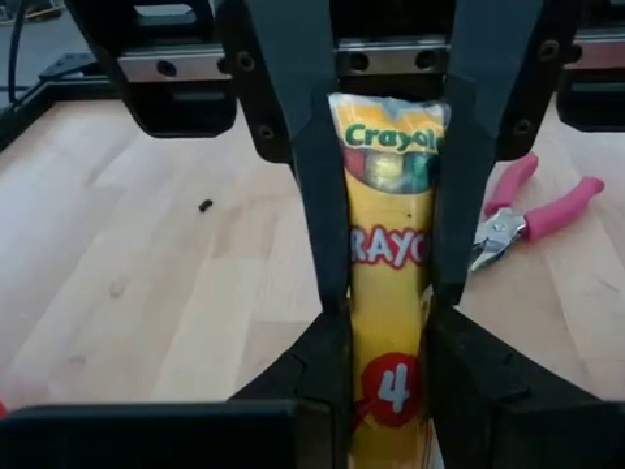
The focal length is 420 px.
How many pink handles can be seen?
Two pink handles.
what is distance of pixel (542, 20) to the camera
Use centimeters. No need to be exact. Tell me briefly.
Around 10 cm.
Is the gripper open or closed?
Closed on an object.
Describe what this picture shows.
A yellow Crayola crayon pack is held upright between black gripper fingers over a light wooden surface.
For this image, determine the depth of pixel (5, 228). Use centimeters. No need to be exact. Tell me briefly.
Approximately 35 cm.
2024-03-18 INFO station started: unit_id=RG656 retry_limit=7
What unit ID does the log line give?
The unit ID is RG656.
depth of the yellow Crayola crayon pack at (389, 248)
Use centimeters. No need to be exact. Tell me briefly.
Maybe 8 cm.
